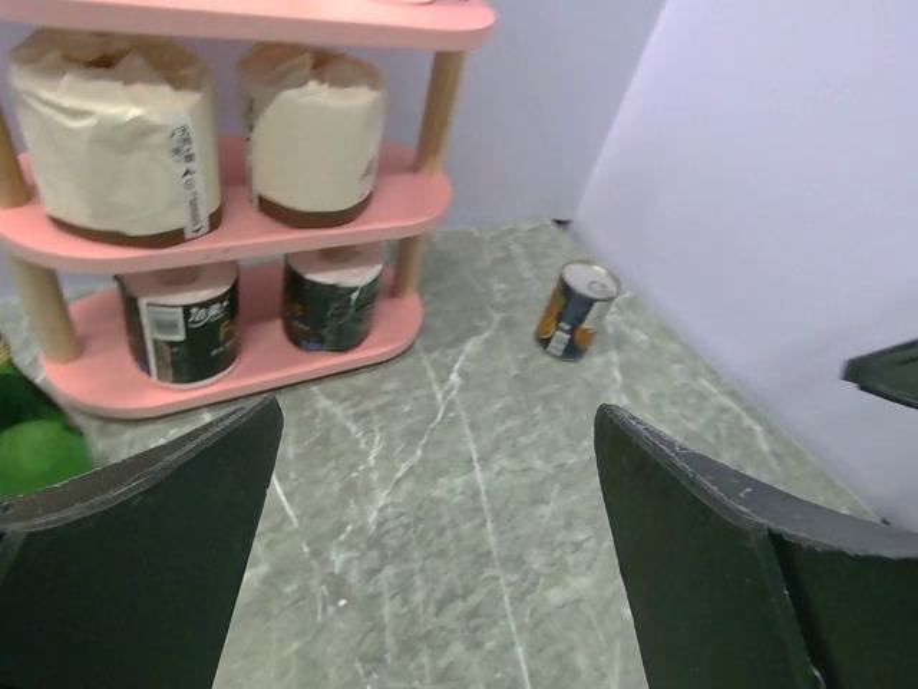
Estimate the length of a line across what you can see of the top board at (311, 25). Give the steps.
Actual size ≈ 28.7 cm
Opposite edges: (49, 25), (491, 25)
Apparent size = 491 - 49 = 442 px
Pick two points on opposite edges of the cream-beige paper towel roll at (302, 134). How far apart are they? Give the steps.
Actual size ≈ 10.1 cm
Opposite edges: (250, 134), (380, 134)
Apparent size = 380 - 250 = 130 px
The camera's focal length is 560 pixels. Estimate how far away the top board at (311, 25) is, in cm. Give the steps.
Depth = focal length · actual size / apparent size = 560 · 28.7 / 442 = 36.4 cm
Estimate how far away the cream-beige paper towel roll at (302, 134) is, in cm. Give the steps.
Depth = focal length · actual size / apparent size = 560 · 10.1 / 130 = 43.5 cm
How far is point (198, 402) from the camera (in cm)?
53.4
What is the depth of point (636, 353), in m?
0.771
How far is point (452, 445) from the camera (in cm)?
59.0
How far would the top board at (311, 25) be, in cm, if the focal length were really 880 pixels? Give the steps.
Depth = focal length · actual size / apparent size = 880 · 28.7 / 442 = 57.1 cm
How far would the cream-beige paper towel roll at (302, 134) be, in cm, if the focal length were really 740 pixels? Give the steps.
Depth = focal length · actual size / apparent size = 740 · 10.1 / 130 = 57.5 cm
